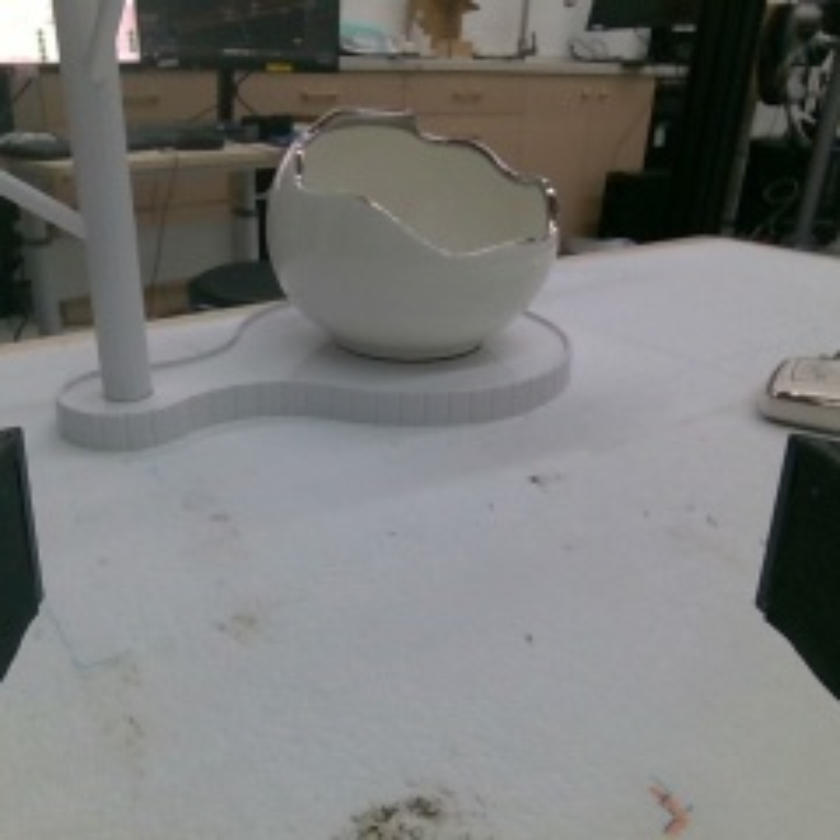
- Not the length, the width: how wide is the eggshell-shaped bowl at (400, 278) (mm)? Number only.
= 121
